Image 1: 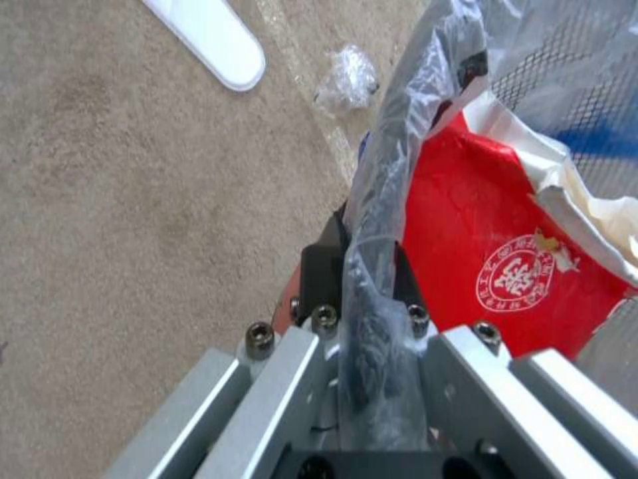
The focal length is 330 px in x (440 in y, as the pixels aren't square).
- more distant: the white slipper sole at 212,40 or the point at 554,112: The white slipper sole at 212,40
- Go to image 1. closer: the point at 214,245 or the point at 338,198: The point at 214,245
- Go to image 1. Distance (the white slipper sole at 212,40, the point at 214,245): 9 inches
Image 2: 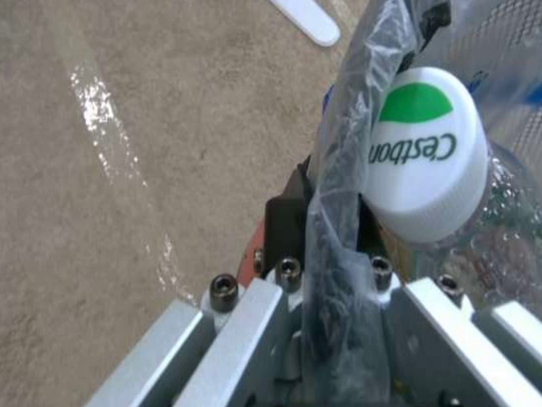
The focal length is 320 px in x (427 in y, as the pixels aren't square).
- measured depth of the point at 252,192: 19 inches
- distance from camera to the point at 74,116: 18 inches
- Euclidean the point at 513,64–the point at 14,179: 20 inches
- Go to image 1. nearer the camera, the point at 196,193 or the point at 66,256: The point at 66,256
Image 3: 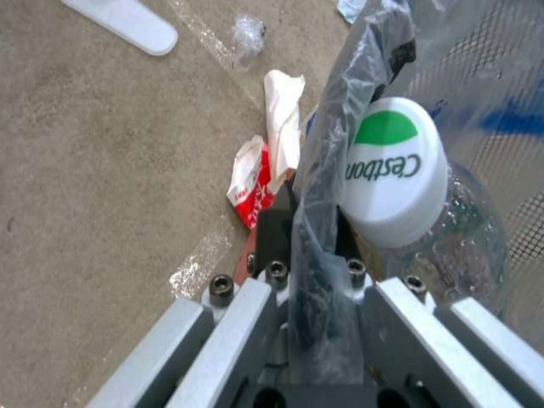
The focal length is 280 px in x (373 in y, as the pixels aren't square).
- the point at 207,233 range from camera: 18 inches
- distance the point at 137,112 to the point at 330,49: 21 inches
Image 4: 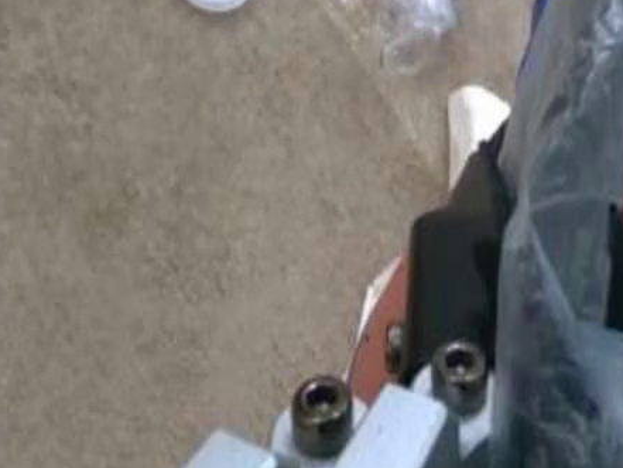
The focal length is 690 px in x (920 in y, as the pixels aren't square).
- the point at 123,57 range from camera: 23 inches
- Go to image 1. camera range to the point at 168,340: 14 inches
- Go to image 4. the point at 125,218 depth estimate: 21 inches
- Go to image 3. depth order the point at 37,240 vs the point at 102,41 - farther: The point at 102,41
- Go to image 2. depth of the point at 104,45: 20 inches
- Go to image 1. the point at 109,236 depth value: 14 inches
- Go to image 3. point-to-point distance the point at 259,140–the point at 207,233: 6 inches
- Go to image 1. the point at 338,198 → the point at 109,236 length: 12 inches
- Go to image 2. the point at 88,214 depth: 16 inches
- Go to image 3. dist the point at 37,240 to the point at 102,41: 12 inches
